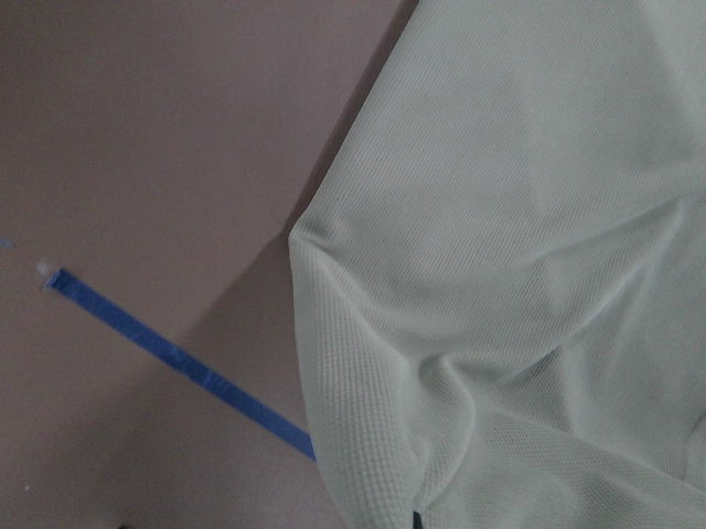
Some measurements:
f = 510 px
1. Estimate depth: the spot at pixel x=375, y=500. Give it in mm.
143mm.
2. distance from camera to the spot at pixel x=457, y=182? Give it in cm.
Roughly 27.6cm from the viewpoint.
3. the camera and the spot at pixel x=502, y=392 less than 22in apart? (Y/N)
Y
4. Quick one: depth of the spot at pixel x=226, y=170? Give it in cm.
About 25.4cm.
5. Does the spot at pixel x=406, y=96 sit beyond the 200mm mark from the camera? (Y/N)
Y
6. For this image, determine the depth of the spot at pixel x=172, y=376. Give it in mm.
257mm, roughly.
